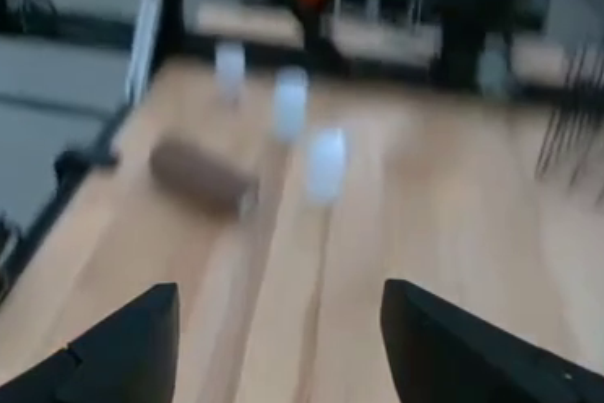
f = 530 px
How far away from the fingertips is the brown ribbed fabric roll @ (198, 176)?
0.358 metres.
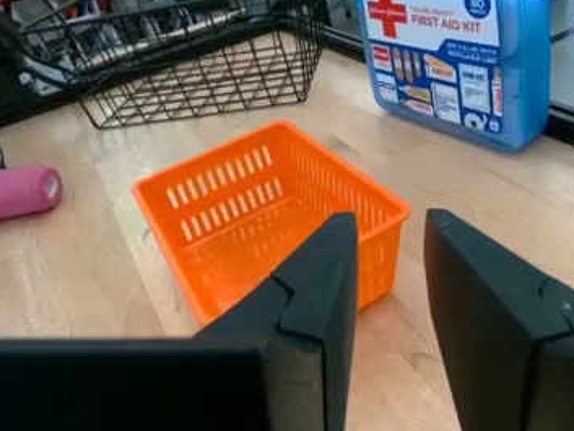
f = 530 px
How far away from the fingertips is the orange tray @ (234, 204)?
0.267 metres.
